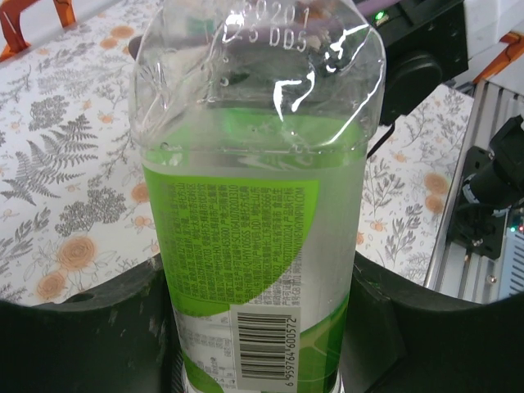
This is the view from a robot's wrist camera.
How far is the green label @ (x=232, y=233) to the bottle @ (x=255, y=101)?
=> 28 mm
